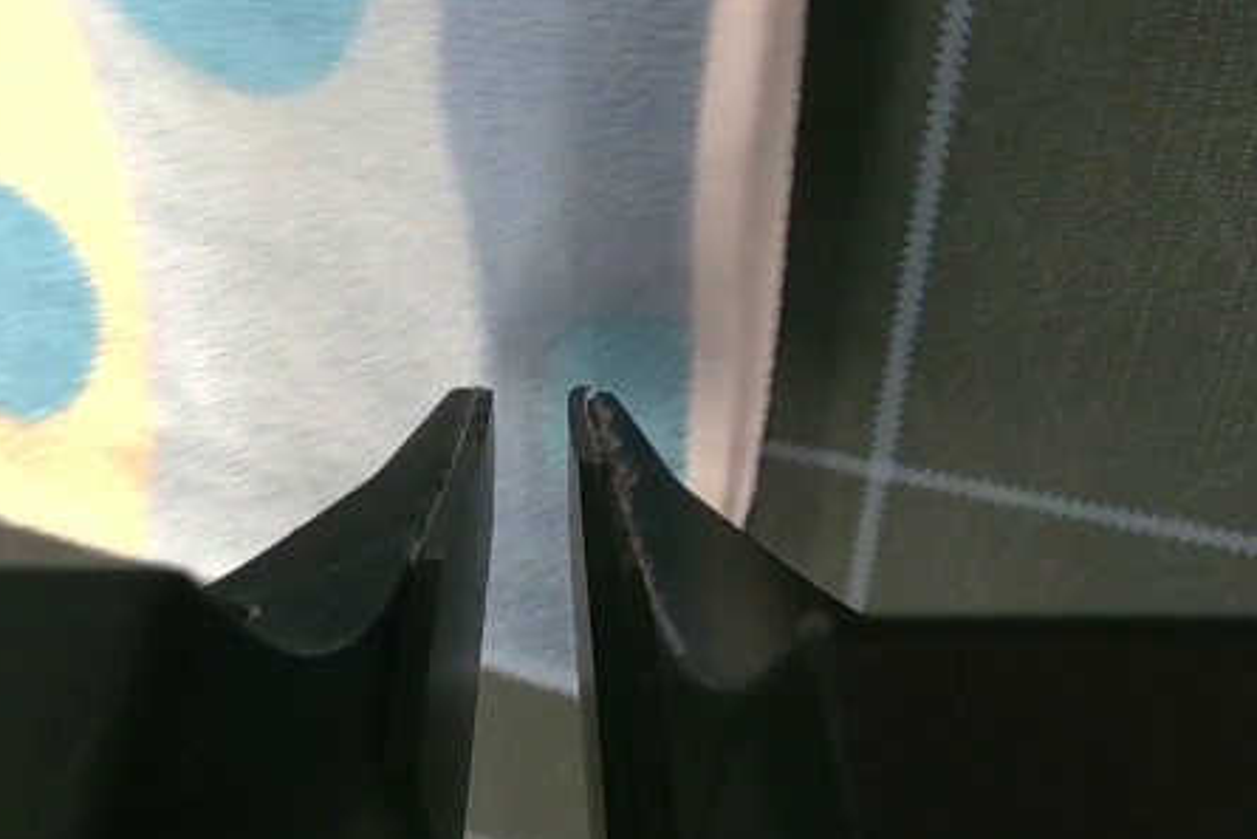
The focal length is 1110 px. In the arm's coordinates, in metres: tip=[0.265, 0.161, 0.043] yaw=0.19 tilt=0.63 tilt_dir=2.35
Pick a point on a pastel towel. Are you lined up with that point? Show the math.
Pastel towel: at (111, 145)
Spot straight below the gripper: (562, 379)
Offset right in the image ~ -0.074 m
Offset up in the image ~ 0.028 m
Image right, in the arm's axes = (cos(yaw), sin(yaw)) = (cos(0.19), sin(0.19)) = (0.982, 0.189)
Image up, in the arm's axes = (-sin(yaw), cos(yaw)) = (-0.189, 0.982)
Move = offset right * image right + offset up * image up = -0.074 * (0.982, 0.189) + 0.028 * (-0.189, 0.982) = (-0.078, 0.014) m
Target = tip + move = (0.265, 0.161) + (-0.078, 0.014) = (0.187, 0.175) m
Distance to move = sqrt((-0.078)**2 + 0.014**2) = 0.079 m
Lined up (within 0.02 m)? 0.079 >= 0.02, so no
